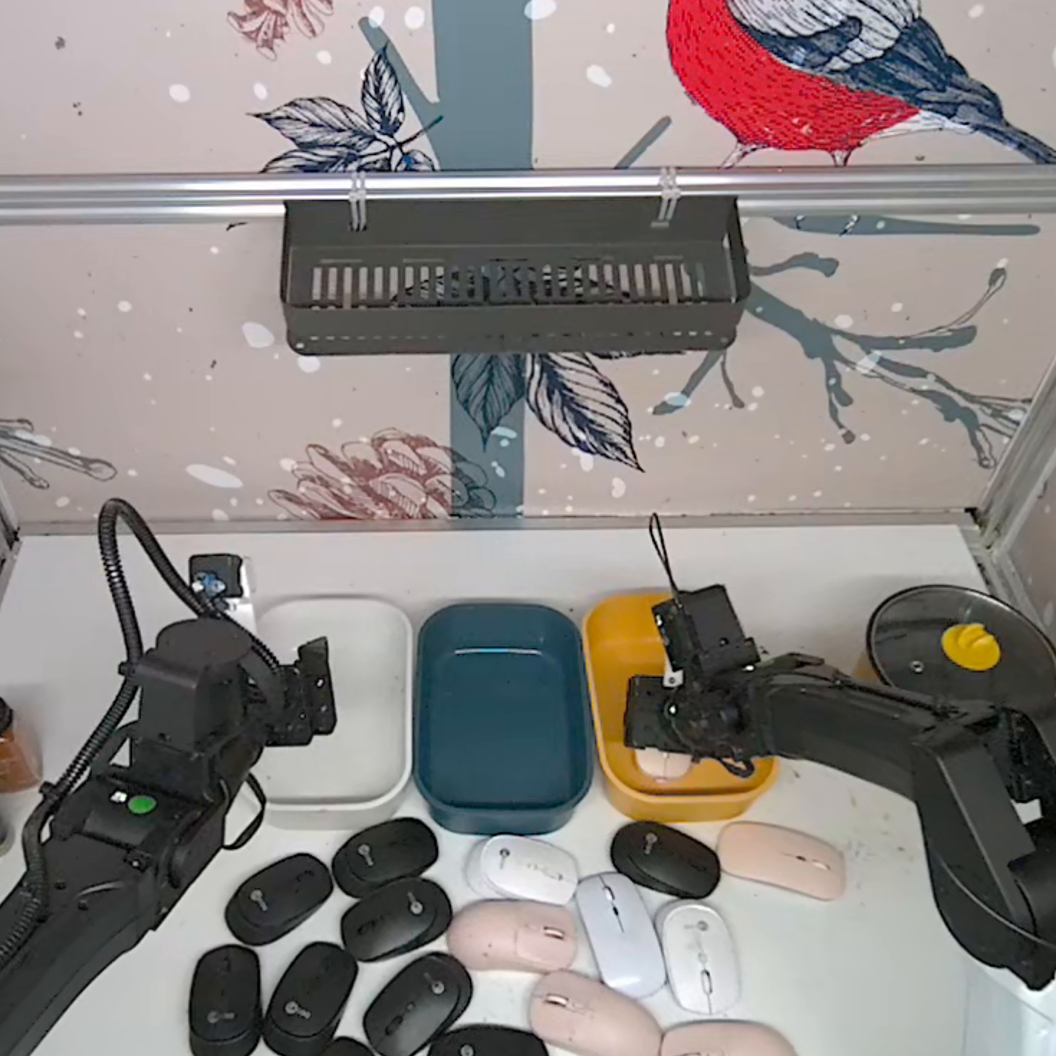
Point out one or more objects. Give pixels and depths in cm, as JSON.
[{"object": "black mouse top", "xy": [385, 854], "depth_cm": 94.0}, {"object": "black mouse", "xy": [400, 917], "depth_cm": 89.6}, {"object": "black mouse near boxes", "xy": [648, 854], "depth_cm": 92.8}, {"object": "teal storage box", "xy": [502, 694], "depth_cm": 107.6}, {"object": "black mouse", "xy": [226, 983], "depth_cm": 86.4}, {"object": "brown spice jar", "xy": [6, 752], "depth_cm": 96.7}]
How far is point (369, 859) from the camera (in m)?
0.927
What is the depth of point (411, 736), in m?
0.971
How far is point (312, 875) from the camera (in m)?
0.933
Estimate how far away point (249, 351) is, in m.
1.106
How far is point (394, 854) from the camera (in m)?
0.944
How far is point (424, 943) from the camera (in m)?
0.899
